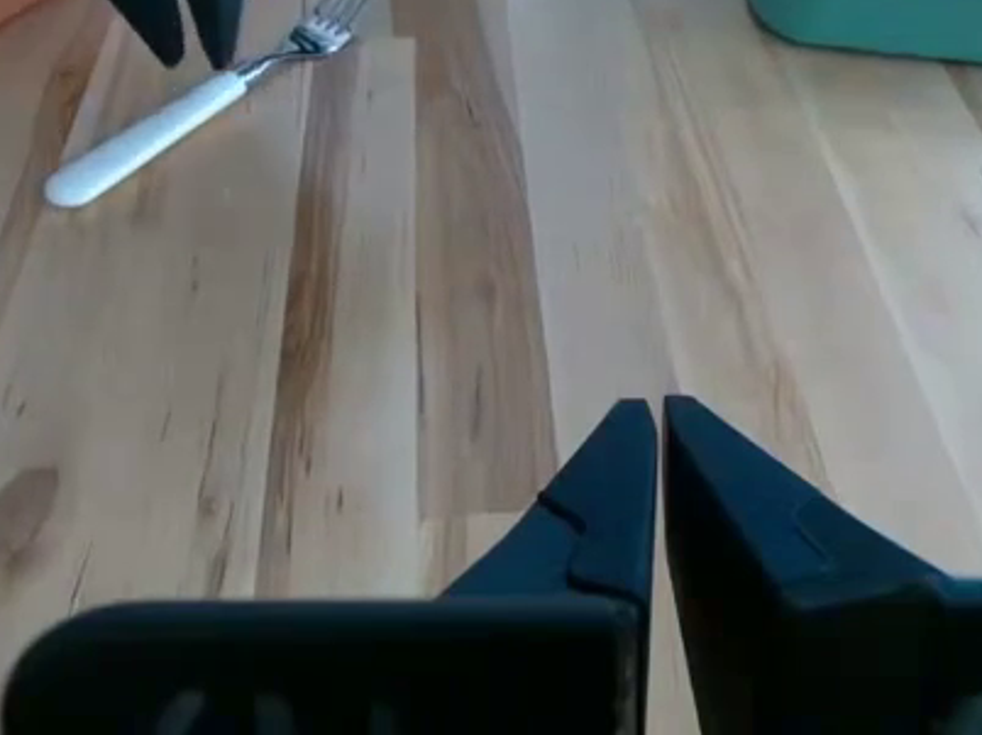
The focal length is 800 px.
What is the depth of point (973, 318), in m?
0.309
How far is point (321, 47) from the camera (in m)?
0.355
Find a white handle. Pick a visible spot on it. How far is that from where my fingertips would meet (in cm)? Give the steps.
Where the fingertips would meet: pixel (659, 430), depth ~ 10.9 cm
White handle: pixel (86, 177), depth ~ 29.0 cm
Forward = object depth - fingertip depth = 29.0 - 10.9 = 18.1 cm
Right of the fingertips ~ -19.3 cm
Down from the fingertips ~ -6.2 cm
Straight-line distance = sqrt(forward**2 + right**2 + down**2) = sqrt(18.1**2 + (-19.3)**2 + (-6.2)**2) = 27.2 cm
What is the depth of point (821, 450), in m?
0.266
